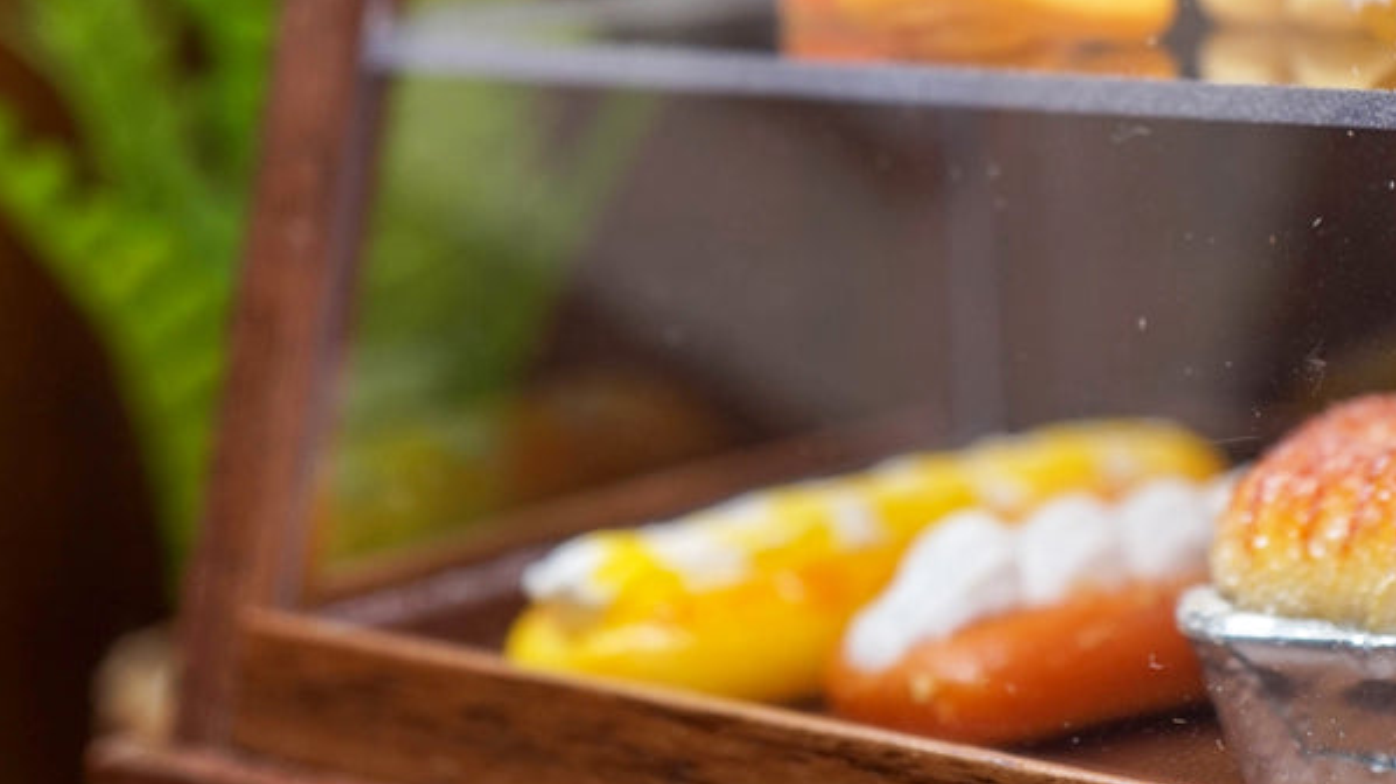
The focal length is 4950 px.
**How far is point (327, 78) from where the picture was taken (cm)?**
approx. 19.6 cm

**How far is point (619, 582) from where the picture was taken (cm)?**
approx. 19.2 cm

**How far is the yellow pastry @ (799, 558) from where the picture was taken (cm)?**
approx. 19.4 cm

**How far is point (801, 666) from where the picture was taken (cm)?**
approx. 18.9 cm

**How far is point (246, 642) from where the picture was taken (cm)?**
approx. 19.3 cm

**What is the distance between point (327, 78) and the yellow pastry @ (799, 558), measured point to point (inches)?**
approx. 1.0 in

